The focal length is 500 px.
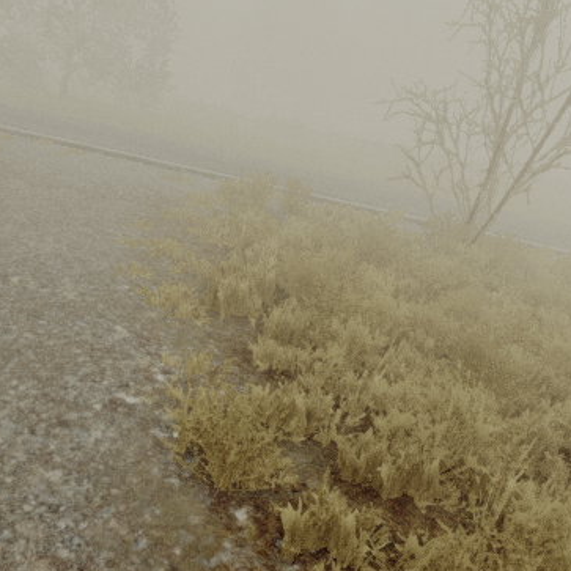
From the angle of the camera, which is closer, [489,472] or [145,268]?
[489,472]

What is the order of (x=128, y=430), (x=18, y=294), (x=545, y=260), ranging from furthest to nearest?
(x=545, y=260), (x=18, y=294), (x=128, y=430)

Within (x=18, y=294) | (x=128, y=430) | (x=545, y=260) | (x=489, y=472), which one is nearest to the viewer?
(x=128, y=430)

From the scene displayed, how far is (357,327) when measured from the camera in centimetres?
439

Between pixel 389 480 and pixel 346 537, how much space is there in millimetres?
609

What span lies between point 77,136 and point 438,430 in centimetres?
1305

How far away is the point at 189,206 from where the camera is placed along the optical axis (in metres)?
9.25

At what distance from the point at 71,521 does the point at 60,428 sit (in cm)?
74

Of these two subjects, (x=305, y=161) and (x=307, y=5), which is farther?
(x=307, y=5)

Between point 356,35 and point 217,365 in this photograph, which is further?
point 356,35

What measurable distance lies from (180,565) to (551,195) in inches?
1244

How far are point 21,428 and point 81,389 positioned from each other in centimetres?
56

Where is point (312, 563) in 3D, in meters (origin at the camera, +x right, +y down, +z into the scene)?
(0.12, 1.41, 2.57)

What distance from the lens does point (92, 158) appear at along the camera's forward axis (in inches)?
461

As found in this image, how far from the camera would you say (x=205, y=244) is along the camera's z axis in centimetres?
759

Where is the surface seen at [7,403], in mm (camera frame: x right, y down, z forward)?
(-1808, 763, 3090)

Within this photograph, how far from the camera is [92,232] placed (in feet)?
22.6

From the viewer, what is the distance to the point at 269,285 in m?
5.77

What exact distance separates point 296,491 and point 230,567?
0.71m

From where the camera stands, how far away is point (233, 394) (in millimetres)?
3760

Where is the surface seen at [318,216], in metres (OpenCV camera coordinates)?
(0.58, -1.31, 9.65)
